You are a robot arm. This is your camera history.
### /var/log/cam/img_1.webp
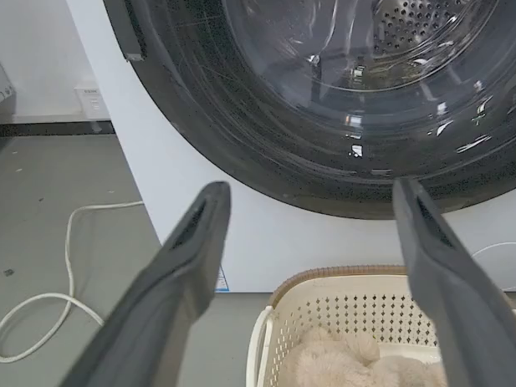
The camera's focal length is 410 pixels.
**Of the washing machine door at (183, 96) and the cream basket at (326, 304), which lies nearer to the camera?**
the washing machine door

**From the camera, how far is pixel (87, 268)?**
around 82.5 centimetres

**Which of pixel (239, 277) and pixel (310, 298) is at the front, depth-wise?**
pixel (310, 298)

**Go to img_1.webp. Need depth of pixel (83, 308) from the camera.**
around 74.8 centimetres

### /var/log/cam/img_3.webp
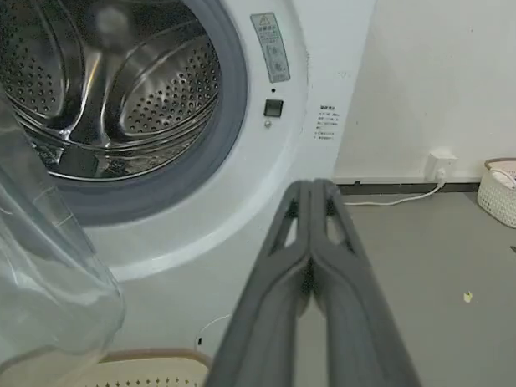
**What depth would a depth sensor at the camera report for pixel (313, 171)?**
around 53.4 centimetres

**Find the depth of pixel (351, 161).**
around 121.0 centimetres

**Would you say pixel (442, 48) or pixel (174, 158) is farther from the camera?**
pixel (442, 48)

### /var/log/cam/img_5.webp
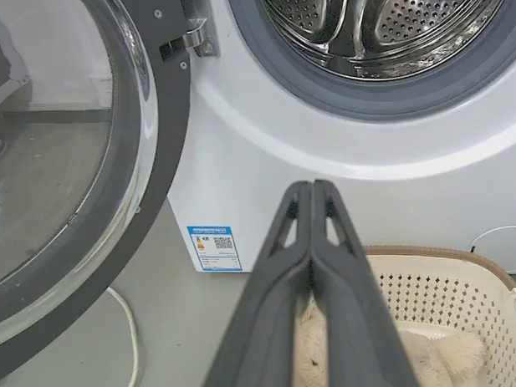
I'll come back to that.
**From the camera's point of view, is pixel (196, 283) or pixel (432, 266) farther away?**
pixel (196, 283)

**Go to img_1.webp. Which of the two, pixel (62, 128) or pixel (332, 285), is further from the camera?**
pixel (62, 128)

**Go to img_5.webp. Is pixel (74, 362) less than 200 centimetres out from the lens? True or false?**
true

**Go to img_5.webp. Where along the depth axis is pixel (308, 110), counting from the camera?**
around 50.0 centimetres

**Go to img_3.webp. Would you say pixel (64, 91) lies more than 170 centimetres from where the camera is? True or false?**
false

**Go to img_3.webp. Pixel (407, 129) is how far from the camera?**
around 119.5 centimetres

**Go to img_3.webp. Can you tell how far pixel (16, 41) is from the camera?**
around 72.6 centimetres

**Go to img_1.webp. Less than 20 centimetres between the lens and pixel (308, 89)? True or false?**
false

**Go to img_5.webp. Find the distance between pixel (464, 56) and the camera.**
around 43.2 centimetres

